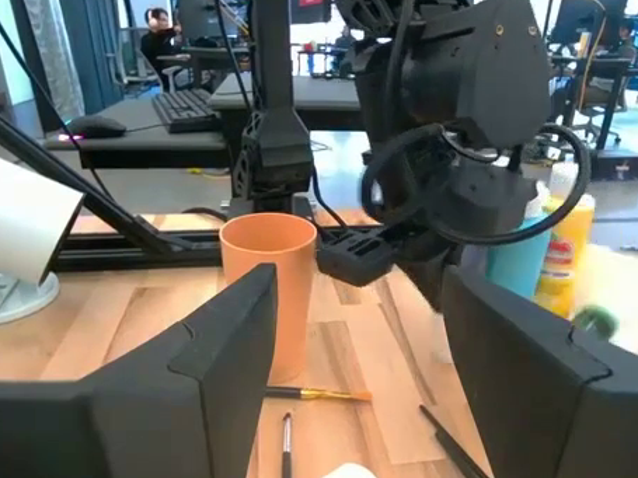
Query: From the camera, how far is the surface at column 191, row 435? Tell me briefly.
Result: Around 6 cm.
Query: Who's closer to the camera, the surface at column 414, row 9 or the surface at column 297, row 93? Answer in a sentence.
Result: Pretty sure it's the surface at column 414, row 9.
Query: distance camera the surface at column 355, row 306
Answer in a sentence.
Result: The camera is 50 cm from the surface at column 355, row 306.
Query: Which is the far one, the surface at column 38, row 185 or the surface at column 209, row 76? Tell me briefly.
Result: Farther: the surface at column 209, row 76
